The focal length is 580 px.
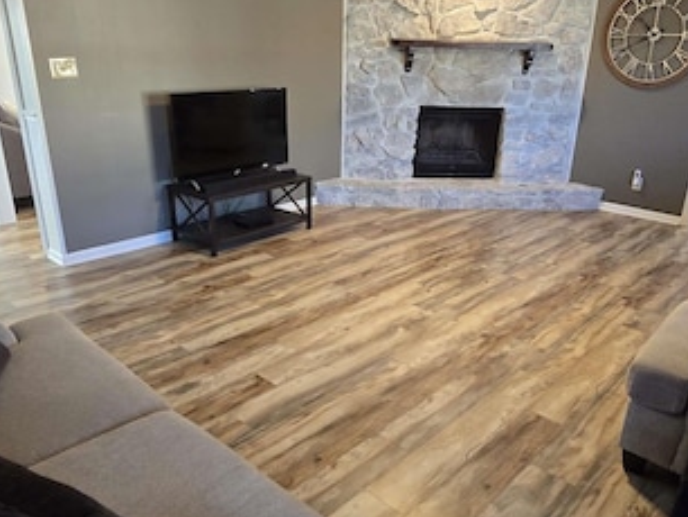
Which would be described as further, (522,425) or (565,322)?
(565,322)

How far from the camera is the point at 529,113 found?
575 centimetres

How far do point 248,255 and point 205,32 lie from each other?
1.70 metres

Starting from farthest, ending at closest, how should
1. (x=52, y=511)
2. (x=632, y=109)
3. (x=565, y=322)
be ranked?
(x=632, y=109), (x=565, y=322), (x=52, y=511)

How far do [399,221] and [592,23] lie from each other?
261cm

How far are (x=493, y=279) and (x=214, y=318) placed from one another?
6.11 ft

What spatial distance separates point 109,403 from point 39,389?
0.76ft

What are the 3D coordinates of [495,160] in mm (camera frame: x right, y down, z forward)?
(1570, -989, 5946)

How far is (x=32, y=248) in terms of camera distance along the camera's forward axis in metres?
4.45

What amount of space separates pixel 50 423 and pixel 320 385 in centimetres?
128

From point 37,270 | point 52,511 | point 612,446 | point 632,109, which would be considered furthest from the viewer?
point 632,109

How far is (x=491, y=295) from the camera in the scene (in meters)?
3.68

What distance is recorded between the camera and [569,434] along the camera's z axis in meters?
2.34

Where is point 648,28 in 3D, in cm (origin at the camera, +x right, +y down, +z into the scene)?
(270, -202, 511)

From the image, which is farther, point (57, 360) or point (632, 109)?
point (632, 109)

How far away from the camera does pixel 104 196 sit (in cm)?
424

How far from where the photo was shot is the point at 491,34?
5.56m

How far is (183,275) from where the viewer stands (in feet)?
13.0

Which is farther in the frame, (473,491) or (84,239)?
(84,239)

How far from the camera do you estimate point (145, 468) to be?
144cm

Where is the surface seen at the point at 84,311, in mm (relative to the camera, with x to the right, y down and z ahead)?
(-1499, 316, 3451)

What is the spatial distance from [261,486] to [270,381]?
135 cm

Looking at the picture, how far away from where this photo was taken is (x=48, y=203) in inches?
160
